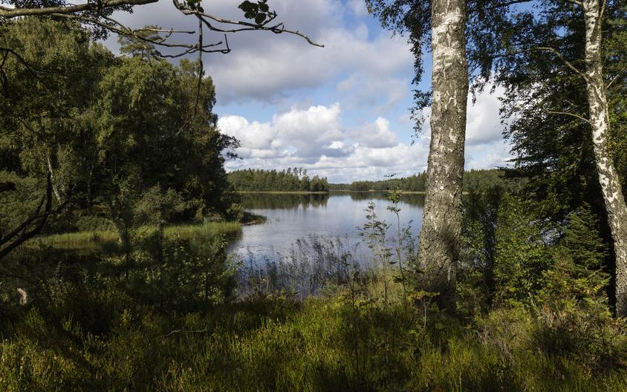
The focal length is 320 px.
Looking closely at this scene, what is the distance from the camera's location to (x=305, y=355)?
2.48 m

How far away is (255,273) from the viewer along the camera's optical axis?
11547mm

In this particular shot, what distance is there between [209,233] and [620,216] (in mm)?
8284

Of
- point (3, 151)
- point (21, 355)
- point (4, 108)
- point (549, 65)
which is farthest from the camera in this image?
point (3, 151)

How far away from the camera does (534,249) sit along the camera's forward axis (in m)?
9.05

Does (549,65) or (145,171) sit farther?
(145,171)

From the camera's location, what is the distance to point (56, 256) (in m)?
16.4

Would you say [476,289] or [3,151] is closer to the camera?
[476,289]

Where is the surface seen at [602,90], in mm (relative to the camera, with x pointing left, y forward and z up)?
(-6359, 7078, 2332)

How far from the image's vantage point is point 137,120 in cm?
2520

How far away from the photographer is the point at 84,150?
22.4 meters

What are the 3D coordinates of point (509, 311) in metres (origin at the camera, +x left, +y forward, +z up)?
(-4.08, 6.69, -2.40)

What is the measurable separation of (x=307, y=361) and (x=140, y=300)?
223cm

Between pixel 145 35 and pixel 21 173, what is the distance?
32847 mm

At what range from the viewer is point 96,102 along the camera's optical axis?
898 inches

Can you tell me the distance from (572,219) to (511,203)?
5.12ft

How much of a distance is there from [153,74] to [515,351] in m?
27.7

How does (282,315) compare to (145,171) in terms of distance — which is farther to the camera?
(145,171)

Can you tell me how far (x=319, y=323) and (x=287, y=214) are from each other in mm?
44329

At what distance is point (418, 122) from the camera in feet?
31.4

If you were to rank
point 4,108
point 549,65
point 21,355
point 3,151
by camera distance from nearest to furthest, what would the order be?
point 21,355 < point 4,108 < point 549,65 < point 3,151

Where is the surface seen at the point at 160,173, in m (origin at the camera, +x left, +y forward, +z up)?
(14.42, 30.19, 2.13)

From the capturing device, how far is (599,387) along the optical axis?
2205 millimetres
